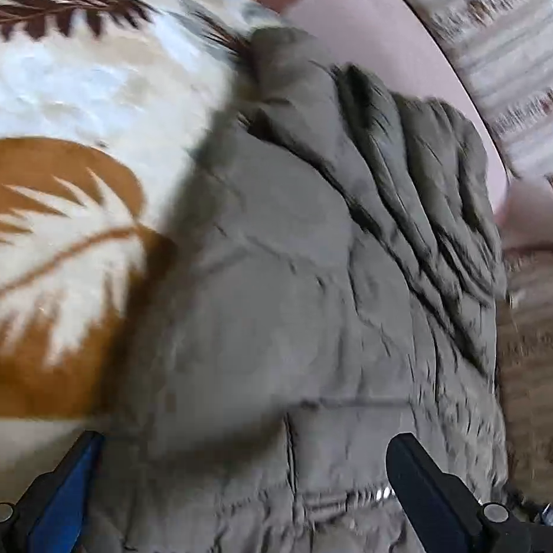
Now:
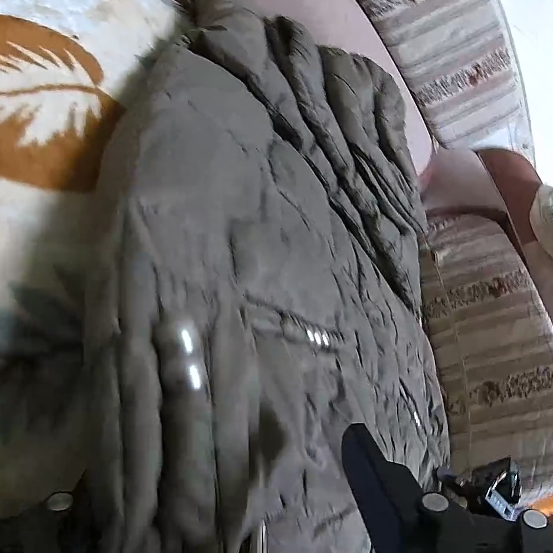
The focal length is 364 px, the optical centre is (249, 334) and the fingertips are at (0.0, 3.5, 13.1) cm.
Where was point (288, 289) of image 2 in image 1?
[356, 461]
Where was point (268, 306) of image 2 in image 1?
[331, 493]
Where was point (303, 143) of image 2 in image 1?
[384, 232]
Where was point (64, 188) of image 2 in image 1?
[109, 405]
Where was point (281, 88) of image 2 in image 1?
[359, 174]
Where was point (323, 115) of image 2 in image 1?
[406, 200]
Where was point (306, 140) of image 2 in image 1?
[387, 229]
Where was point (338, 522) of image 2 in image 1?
out of view
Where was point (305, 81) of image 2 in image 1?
[387, 162]
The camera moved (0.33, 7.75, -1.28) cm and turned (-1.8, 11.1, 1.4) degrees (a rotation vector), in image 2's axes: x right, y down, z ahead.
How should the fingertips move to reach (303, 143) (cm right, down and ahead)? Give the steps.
Same point in image 1: (384, 232)
Lens distortion: too large to triangulate
Depth by eye: about 27.7 cm
Right of the camera: about 4.6 cm
Down from the camera: about -16.3 cm
From the fingertips = (right, down, depth) - fingertips = (4.6, -16.3, 27.7) - (0.0, 3.5, 13.1) = (4.6, -19.8, 14.6) cm
Between the fingers? no
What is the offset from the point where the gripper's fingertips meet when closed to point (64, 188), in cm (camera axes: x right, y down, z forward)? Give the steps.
Same point in image 1: (109, 405)
Lens distortion: too large to triangulate
Depth by eye: about 11.8 cm
Right of the camera: about -7.1 cm
Down from the camera: about -5.6 cm
From the fingertips = (right, down, depth) - fingertips = (-7.1, -5.6, 11.8) - (0.0, 3.5, 13.1) = (-7.1, -9.1, -1.3) cm
Between the fingers? no
